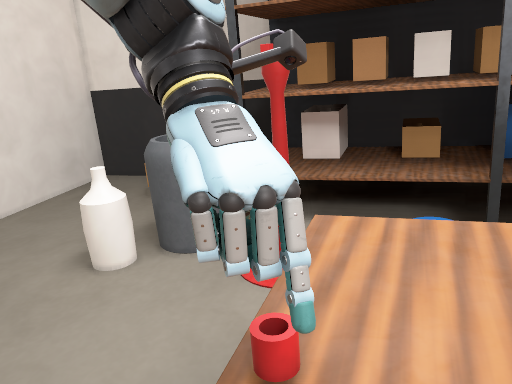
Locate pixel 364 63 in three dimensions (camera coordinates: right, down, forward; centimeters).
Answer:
(74.9, -88.7, 294.9)

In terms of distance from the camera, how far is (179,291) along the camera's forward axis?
86.22 inches

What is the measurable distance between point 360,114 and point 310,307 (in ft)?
11.265

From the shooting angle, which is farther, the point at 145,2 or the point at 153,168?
the point at 153,168

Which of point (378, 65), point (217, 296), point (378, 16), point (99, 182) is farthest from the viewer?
point (378, 16)

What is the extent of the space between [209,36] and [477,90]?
340.5cm

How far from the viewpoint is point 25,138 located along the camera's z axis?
3.808 m

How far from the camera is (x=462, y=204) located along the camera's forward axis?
3.056 metres

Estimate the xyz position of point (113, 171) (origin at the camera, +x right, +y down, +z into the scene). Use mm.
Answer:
(-1595, -229, 4781)

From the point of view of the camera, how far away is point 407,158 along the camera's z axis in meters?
3.097

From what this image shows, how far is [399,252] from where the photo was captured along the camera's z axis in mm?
570

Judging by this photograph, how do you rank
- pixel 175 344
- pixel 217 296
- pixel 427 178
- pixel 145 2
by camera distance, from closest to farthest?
1. pixel 145 2
2. pixel 175 344
3. pixel 217 296
4. pixel 427 178

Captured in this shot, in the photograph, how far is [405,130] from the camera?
2988mm

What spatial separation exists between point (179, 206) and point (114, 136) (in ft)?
8.091

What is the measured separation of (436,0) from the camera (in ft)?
10.212

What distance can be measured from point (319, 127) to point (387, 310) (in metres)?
2.796

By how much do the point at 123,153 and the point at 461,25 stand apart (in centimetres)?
342.0

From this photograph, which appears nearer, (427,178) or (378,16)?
(427,178)

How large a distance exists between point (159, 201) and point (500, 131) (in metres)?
1.993

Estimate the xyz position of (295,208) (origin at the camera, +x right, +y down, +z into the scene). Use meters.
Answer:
(0.026, 0.011, 0.279)

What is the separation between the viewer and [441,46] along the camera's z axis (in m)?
2.765

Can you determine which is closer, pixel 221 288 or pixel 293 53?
pixel 293 53

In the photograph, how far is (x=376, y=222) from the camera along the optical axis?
677 mm
